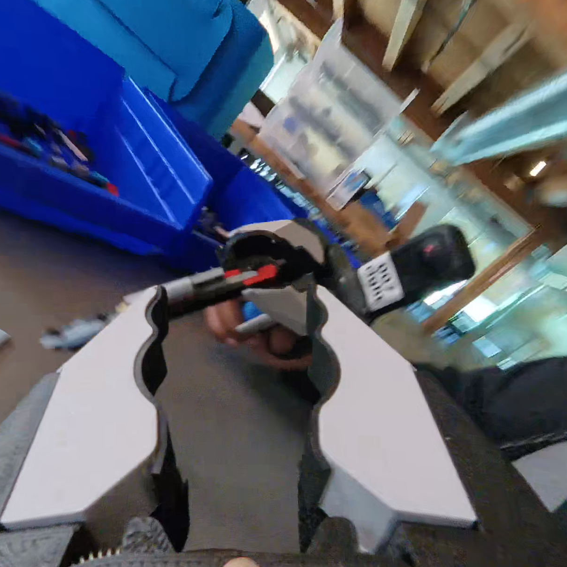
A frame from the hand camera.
What's the distance from my viewpoint to the spot at pixel x=195, y=349? Report lengths in inches. Number only. -> 12.4
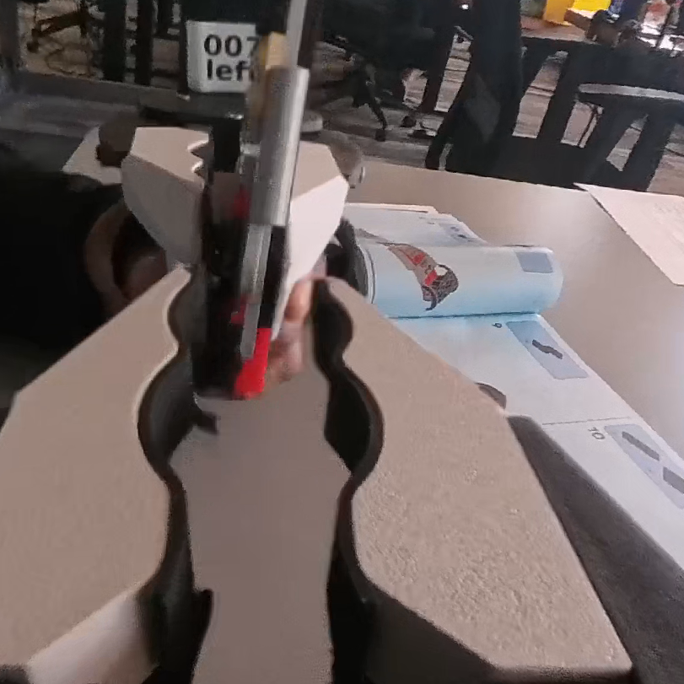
What's the distance from my viewpoint to the spot at pixel x=142, y=393? Report lengths in inches. Number only. -> 3.7
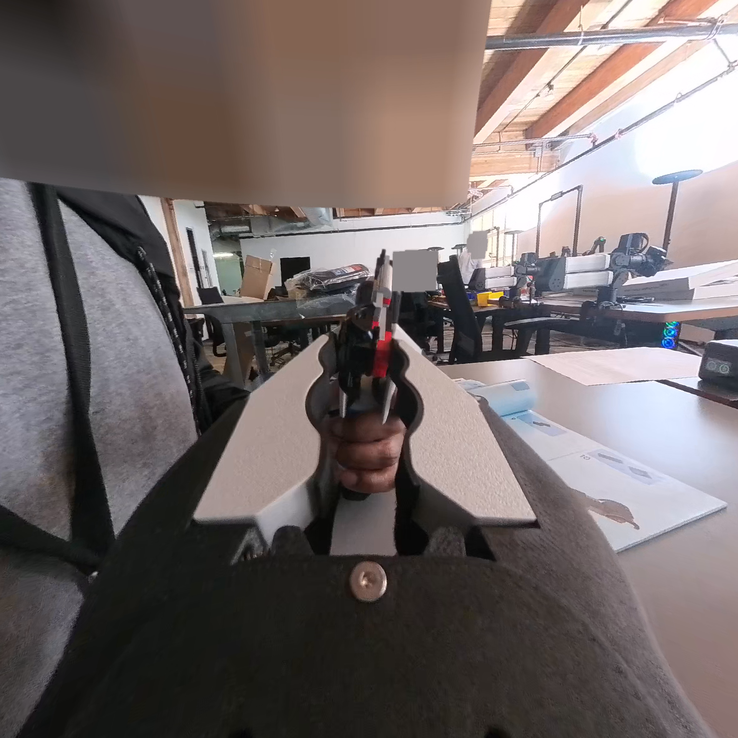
What's the distance from my viewpoint to the spot at pixel x=304, y=283? Report lengths in inches. Number only. -> 71.4
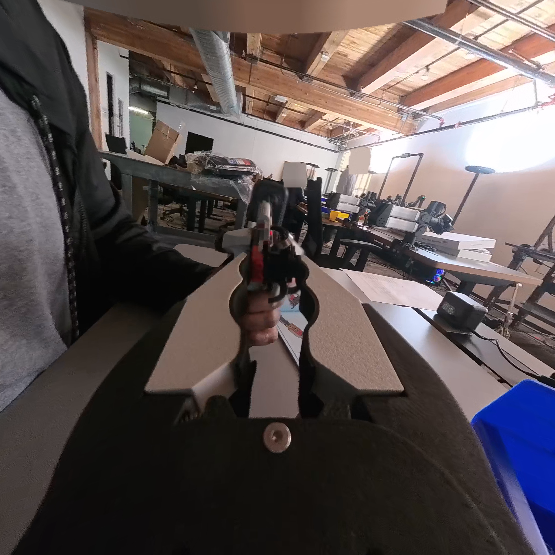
What's the distance from my viewpoint to the spot at pixel x=523, y=319? Report lengths in inches. Number only. -> 119.2
